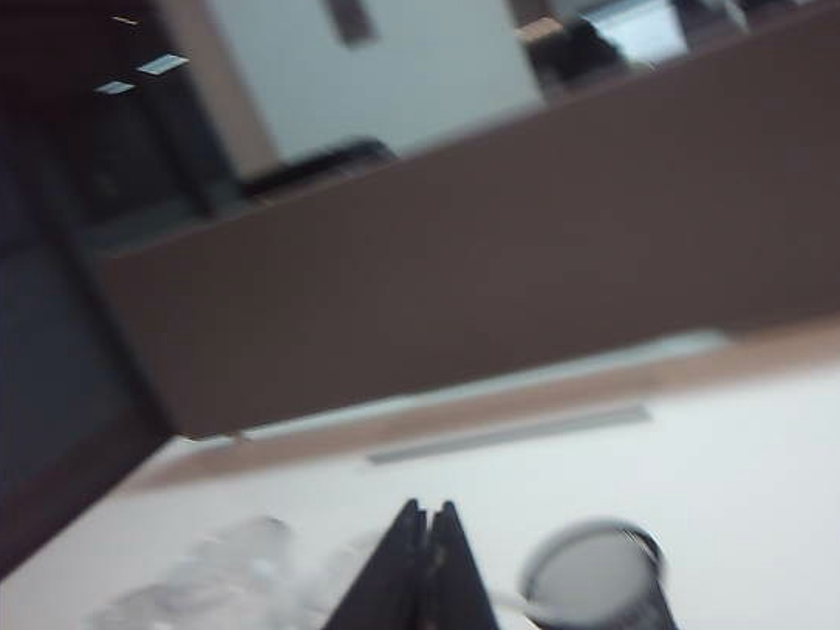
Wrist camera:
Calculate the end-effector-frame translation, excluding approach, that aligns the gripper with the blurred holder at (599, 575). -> right: 7 cm; down: 33 cm
